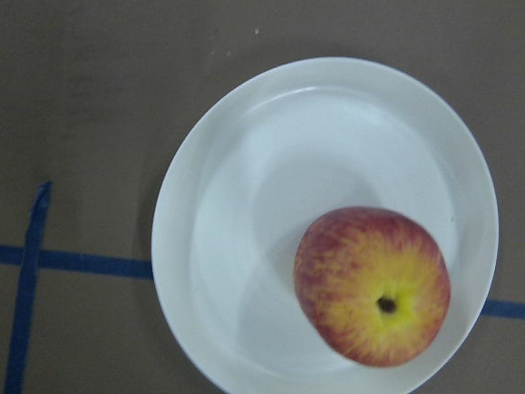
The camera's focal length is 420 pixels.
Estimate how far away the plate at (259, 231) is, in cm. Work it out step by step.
Physical span ~ 19.8 cm
Edge pixels: (152, 225), (498, 225)
Span in pixels = 498 - 152 = 346 px
Depth = focal length * physical span / span in pixels = 420 * 19.8 / 346 = 24.0 cm
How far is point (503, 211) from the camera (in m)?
0.249
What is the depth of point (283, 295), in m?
0.232
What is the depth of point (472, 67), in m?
0.247
